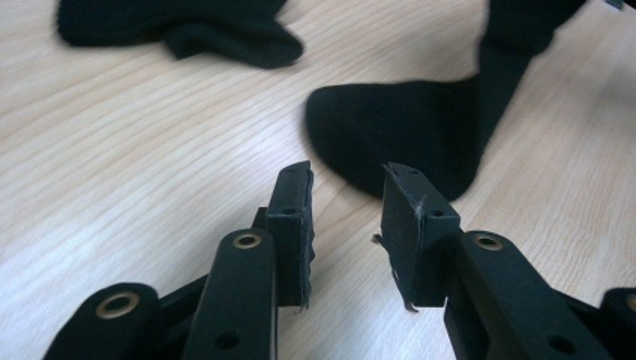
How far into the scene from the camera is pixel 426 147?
6.82 inches

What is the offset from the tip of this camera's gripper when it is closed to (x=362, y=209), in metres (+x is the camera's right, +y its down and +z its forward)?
(0.010, 0.005, 0.032)

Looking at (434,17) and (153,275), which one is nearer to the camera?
(153,275)

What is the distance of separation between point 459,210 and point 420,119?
5.6 cm

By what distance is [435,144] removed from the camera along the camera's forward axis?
0.176 metres

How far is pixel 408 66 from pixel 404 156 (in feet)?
0.254

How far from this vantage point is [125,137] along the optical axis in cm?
13.8

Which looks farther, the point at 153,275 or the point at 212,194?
the point at 212,194

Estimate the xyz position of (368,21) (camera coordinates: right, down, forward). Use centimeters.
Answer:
(3.5, -11.2, 22.8)

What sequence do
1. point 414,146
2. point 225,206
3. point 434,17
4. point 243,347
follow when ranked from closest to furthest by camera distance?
point 243,347
point 225,206
point 414,146
point 434,17

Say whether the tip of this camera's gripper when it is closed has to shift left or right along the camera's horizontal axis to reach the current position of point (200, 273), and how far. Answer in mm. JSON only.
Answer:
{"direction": "left", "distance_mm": 52}

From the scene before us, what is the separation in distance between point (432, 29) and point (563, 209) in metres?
0.153

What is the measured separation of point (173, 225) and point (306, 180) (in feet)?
0.204

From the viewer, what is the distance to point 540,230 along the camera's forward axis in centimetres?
16.3

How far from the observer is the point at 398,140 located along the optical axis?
0.171m

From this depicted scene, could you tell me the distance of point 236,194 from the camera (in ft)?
0.446

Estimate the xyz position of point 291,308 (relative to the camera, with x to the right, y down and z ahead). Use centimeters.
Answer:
(-1.0, 4.6, 11.7)

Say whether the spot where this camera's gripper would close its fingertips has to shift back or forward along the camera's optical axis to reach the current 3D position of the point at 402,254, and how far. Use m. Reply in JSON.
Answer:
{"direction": "back", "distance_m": 0.030}

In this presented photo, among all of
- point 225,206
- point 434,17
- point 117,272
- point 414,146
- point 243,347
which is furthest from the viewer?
point 434,17

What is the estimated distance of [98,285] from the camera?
10.7 centimetres

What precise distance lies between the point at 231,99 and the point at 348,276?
0.101 m

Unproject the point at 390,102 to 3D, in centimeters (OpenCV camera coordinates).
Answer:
(4.1, -4.4, 18.4)

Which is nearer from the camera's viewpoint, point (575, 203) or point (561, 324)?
point (561, 324)

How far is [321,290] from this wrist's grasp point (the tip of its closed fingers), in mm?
36

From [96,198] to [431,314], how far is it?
5.35 inches

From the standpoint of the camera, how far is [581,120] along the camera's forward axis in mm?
225

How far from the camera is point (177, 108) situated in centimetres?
15.2
